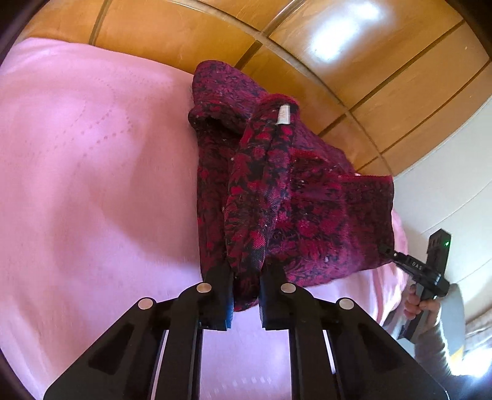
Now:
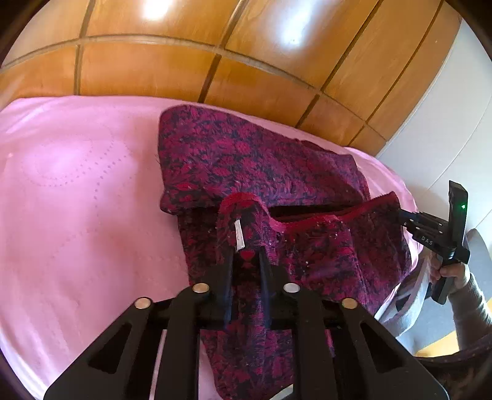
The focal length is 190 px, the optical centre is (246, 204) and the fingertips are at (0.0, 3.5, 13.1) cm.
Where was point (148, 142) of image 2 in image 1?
[154, 120]
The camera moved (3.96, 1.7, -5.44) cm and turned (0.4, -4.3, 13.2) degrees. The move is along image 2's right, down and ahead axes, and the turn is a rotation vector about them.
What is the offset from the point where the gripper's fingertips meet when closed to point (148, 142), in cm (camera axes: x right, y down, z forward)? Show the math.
Match in image 1: (154, 120)
Lens distortion: too large to triangulate
Depth by eye ≈ 27.1 cm
Right of the camera ≈ -16.3 cm
Down from the camera ≈ -10.3 cm
Offset = (right, down, depth) - fingertips = (-16.3, -10.3, 27.1) - (0.0, 3.5, 13.1) = (-16.3, -13.8, 14.0) cm
Is that point where the fingertips would close? no
